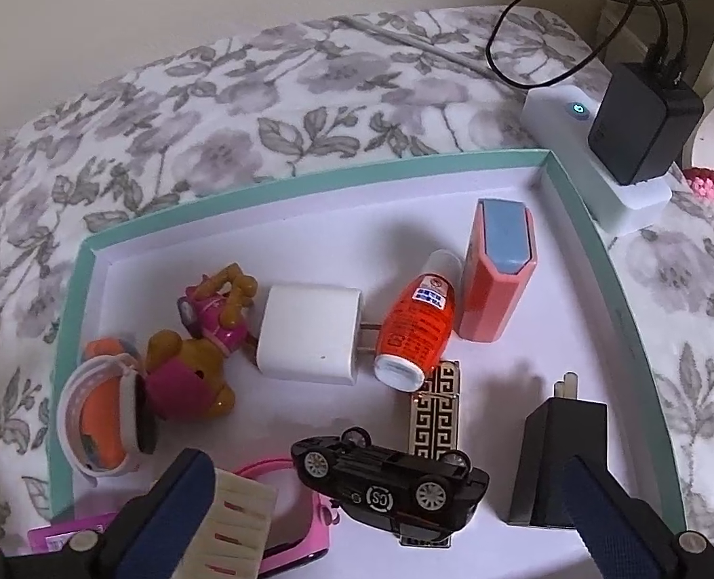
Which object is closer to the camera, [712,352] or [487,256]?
[487,256]

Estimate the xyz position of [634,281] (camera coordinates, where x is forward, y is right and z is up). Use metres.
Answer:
(0.204, 0.160, 0.008)

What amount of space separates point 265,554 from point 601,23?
635 mm

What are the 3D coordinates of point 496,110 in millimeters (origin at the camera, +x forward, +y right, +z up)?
(278, 101, 136)

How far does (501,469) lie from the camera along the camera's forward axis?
16.6 centimetres

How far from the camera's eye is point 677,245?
0.212 m

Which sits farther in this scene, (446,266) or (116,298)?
(116,298)

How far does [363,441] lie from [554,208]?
0.168 metres

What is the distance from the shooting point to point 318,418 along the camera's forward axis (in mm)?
186

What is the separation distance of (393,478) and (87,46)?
21.46 inches

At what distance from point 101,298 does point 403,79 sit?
0.896 feet

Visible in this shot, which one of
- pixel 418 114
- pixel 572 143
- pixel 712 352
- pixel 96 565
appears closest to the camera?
pixel 96 565

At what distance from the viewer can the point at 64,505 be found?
156 mm

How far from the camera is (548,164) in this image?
218 mm

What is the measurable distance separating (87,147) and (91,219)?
0.374 ft

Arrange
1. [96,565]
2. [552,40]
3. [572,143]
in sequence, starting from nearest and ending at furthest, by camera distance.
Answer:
[96,565] < [572,143] < [552,40]

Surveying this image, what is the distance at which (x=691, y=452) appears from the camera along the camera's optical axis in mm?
153

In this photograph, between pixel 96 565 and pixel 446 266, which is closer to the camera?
pixel 96 565

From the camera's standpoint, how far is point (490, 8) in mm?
373

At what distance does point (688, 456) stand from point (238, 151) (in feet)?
1.126

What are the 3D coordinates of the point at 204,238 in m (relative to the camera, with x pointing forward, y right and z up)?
(0.244, -0.094, 0.033)

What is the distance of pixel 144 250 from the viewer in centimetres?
24.4

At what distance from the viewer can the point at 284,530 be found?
6.40 inches
